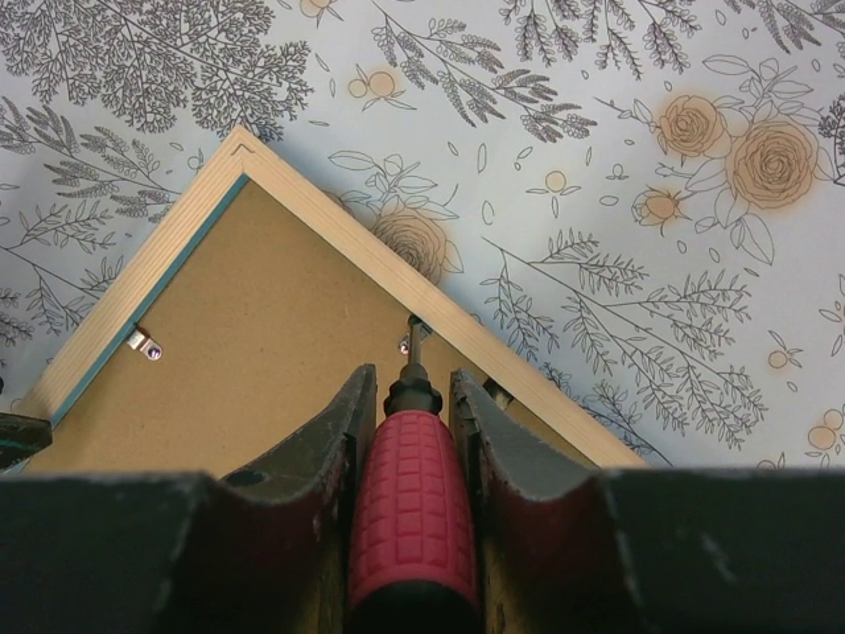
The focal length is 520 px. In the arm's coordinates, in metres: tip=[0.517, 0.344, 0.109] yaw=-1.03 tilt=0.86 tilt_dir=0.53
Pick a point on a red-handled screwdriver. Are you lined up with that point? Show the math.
Red-handled screwdriver: pixel (412, 554)
Spot straight below the gripper: (412, 379)
Gap right in the image ≈ -0.001 m
Gap up in the image ≈ -0.018 m
Image right, in the arm's axes = (cos(yaw), sin(yaw)) = (cos(-1.03), sin(-1.03)) = (0.515, -0.857)
Image up, in the arm's axes = (-sin(yaw), cos(yaw)) = (0.857, 0.515)
Move = gap right * image right + gap up * image up = -0.001 * (0.515, -0.857) + (-0.018) * (0.857, 0.515) = (-0.016, -0.008) m
Target = tip + move = (0.517, 0.344) + (-0.016, -0.008) = (0.501, 0.336) m
Length of the move = sqrt((-0.016)^2 + (-0.008)^2) = 0.018 m
Lined up (within 0.02 m)? 0.018 < 0.02, so yes
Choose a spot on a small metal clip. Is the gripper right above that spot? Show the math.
Small metal clip: pixel (139, 340)
Spot straight below the gripper: (412, 379)
Gap right in the image ≈ -0.121 m
Gap up in the image ≈ 0.008 m
Image right, in the arm's axes = (cos(yaw), sin(yaw)) = (cos(-1.03), sin(-1.03)) = (0.515, -0.857)
Image up, in the arm's axes = (-sin(yaw), cos(yaw)) = (0.857, 0.515)
Move = gap right * image right + gap up * image up = -0.121 * (0.515, -0.857) + 0.008 * (0.857, 0.515) = (-0.055, 0.108) m
Target = tip + move = (0.517, 0.344) + (-0.055, 0.108) = (0.462, 0.452) m
Length of the move = sqrt((-0.055)^2 + 0.108^2) = 0.121 m
Lined up (within 0.02 m)? 0.121 >= 0.02, so no
